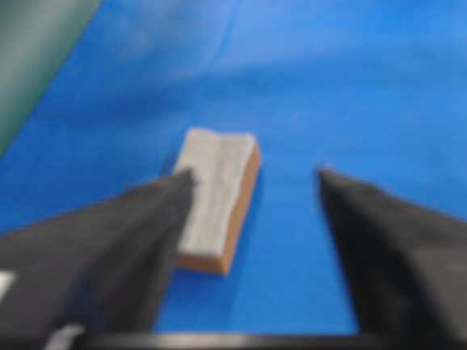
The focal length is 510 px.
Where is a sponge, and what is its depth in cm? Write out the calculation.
Location: (214, 199)
Edges: (198, 270), (222, 133)
Span in pixels = √((222 − 198)² + (270 − 133)²) = 139 px
Actual span ≈ 10.5 cm
Distance = focal length × actual span / span in pixels = 510 × 10.5 / 139 = 38.5 cm
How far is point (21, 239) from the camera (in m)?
0.098
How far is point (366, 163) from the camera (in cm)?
40.3
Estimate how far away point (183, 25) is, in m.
0.549
